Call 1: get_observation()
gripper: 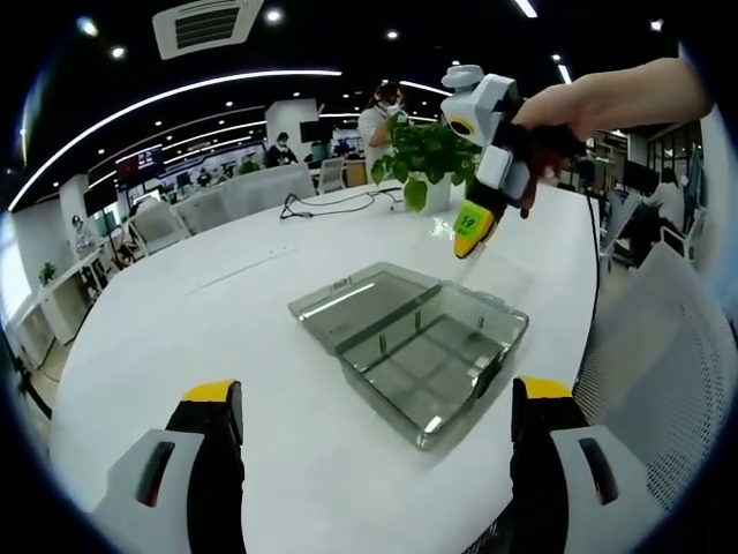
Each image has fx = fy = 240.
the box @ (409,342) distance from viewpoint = 261 mm
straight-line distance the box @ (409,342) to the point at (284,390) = 144 mm
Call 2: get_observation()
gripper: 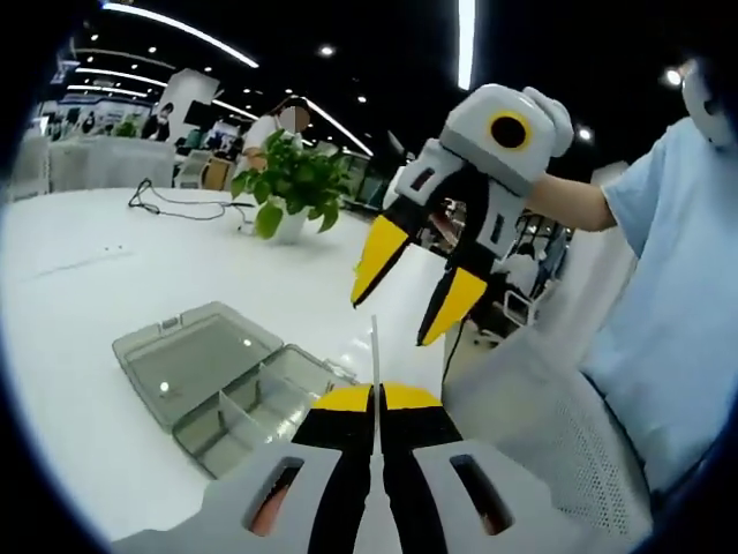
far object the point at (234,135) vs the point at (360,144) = the point at (360,144)
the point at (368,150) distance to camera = 5082 mm
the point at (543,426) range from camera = 168 mm
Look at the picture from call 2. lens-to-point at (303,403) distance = 219 mm
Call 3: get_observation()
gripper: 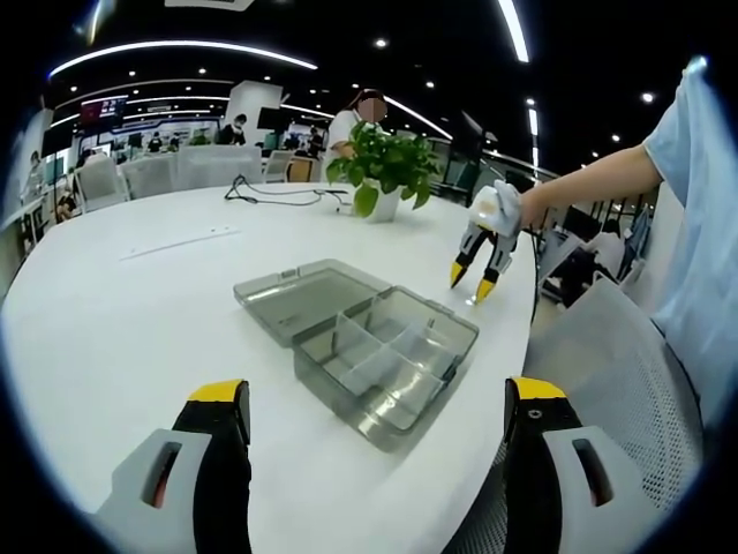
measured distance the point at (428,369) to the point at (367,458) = 120 mm
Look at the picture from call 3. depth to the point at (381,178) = 643 mm
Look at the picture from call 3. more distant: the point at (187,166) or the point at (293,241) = the point at (187,166)
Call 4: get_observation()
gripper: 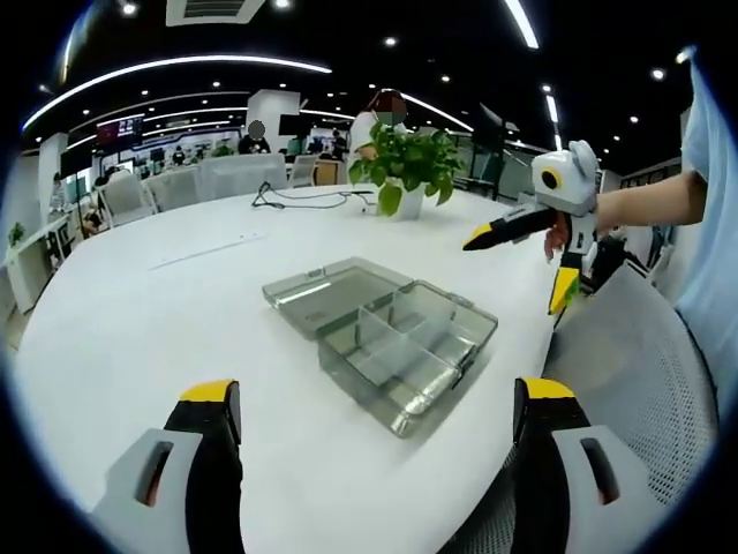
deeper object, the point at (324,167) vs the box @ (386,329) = the point at (324,167)
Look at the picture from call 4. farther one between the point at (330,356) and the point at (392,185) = the point at (392,185)
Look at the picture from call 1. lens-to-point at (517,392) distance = 89 mm
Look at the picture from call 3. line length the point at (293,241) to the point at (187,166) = 825 mm
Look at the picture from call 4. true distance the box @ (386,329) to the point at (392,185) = 540 mm
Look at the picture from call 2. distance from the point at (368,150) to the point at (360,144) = 233 mm
